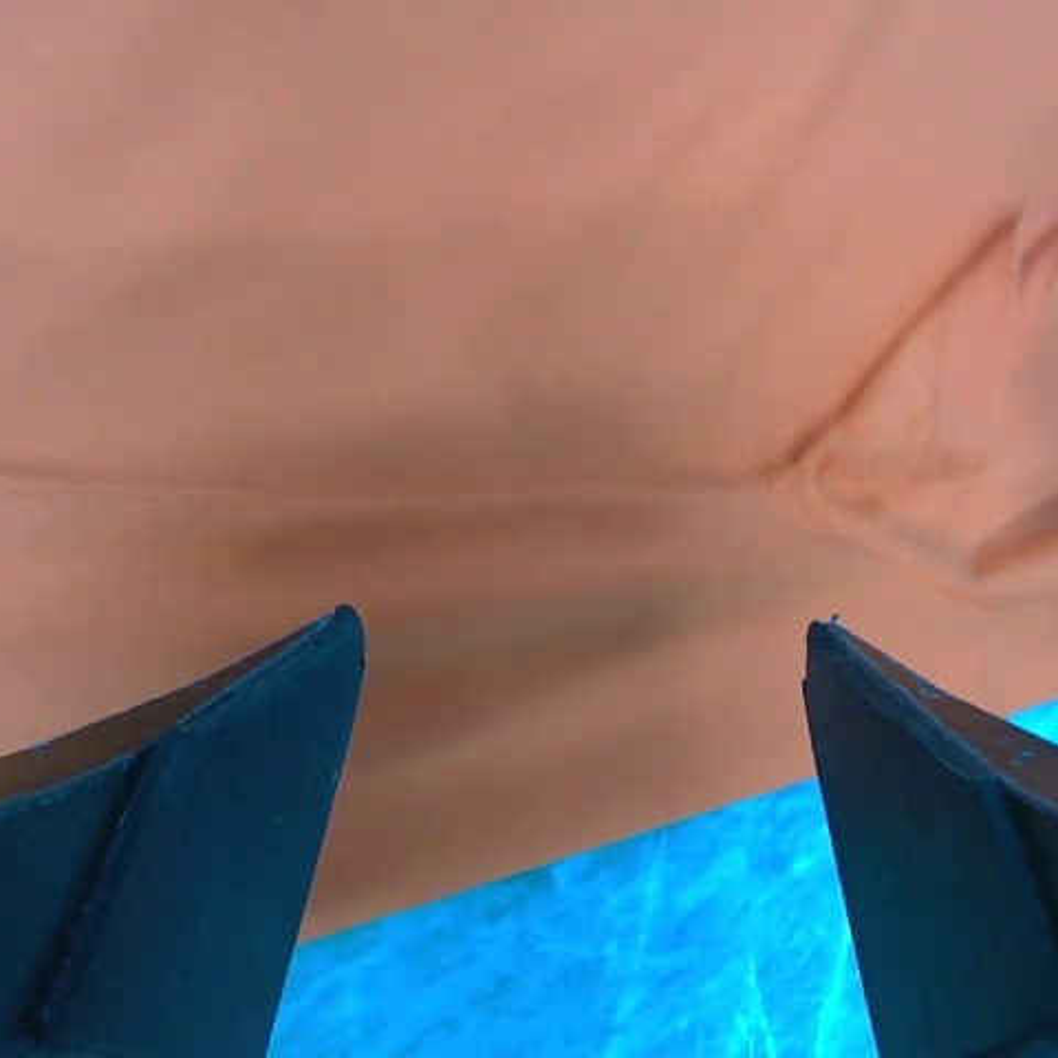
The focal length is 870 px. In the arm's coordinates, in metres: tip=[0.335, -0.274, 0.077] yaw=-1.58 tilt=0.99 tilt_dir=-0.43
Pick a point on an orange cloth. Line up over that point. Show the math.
Orange cloth: at (609, 342)
Where the gripper would land: (456, 608)
Offset right in the picture ≈ 0.037 m
Offset up in the picture ≈ 0.065 m
Picture right, in the arm's axes = (cos(yaw), sin(yaw)) = (cos(-1.58), sin(-1.58)) = (-0.009, -1.000)
Picture up, in the arm's axes = (-sin(yaw), cos(yaw)) = (1.000, -0.009)
Move = offset right × picture right + offset up × picture up = 0.037 × (-0.009, -1.000) + 0.065 × (1.000, -0.009) = (0.065, -0.038) m
New position = tip + move = (0.335, -0.274) + (0.065, -0.038) = (0.400, -0.312) m
Distance to move = √(0.065² + (-0.038)²) = 0.075 m
Already lined up (within 0.02 m)? 0.075 ≥ 0.02, so no
